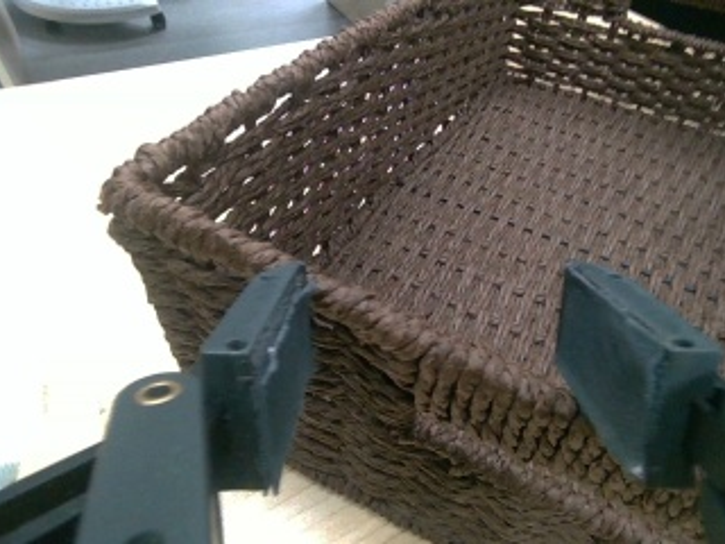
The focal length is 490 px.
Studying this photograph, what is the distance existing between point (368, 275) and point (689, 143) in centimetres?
27.2

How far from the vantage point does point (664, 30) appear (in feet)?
1.131

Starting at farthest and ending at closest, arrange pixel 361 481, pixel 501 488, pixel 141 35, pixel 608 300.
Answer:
pixel 141 35
pixel 361 481
pixel 501 488
pixel 608 300

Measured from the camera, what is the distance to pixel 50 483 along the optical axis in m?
0.062

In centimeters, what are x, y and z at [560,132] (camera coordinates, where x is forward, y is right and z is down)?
(35.2, 14.5, -10.2)

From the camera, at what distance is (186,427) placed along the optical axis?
0.062 m

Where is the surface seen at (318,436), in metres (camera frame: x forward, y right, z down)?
(0.172, -0.015, 0.057)

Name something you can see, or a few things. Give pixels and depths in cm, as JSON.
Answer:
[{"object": "basket", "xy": [540, 205], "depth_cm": 30.0}]

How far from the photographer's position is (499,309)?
248 mm

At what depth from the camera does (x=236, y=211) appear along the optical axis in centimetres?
20.8

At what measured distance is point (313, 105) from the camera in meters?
0.232

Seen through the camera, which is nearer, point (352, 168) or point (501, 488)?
point (501, 488)

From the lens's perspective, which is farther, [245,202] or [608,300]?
[245,202]

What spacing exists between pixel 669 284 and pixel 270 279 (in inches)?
9.82

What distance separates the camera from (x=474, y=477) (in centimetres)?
13.9

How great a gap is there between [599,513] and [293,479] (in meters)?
0.118

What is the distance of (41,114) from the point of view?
360 mm

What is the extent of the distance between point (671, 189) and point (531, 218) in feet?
0.352
